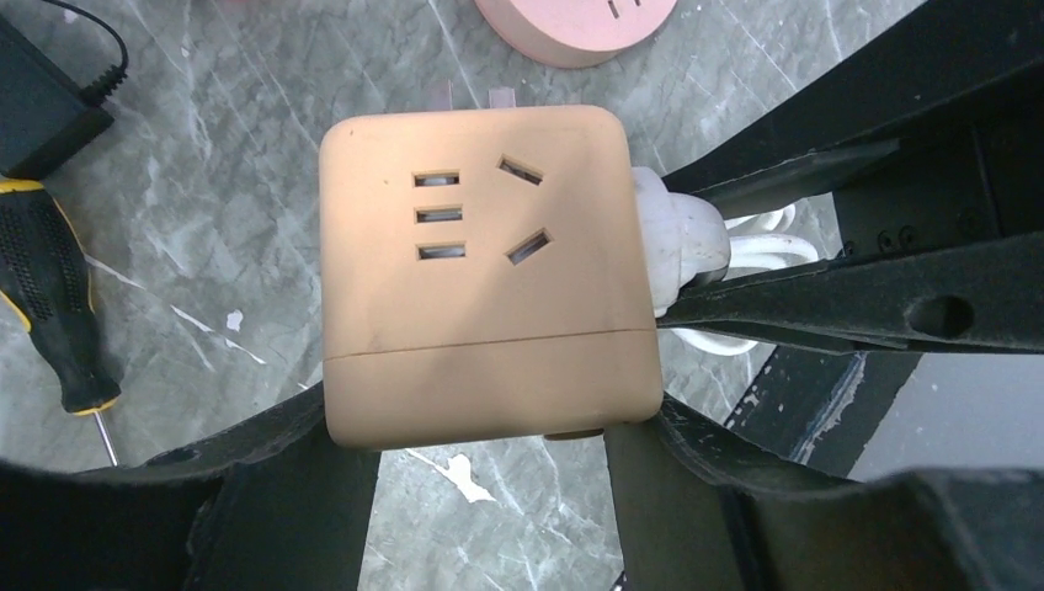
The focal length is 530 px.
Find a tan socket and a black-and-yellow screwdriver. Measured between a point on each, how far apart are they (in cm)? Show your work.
Tan socket: pixel (490, 325), depth ≈ 8.4 cm
Black-and-yellow screwdriver: pixel (44, 277), depth ≈ 17.7 cm
Gap across the image ≈ 15.6 cm
Depth gap = 17.7 - 8.4 = 9.3 cm
Total distance = sqrt(gap across the image^2 + depth gap^2) = sqrt(15.6^2 + 9.3^2) = 18.2 cm
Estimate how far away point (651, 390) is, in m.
0.088
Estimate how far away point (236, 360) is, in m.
0.223
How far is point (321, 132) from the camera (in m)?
0.222
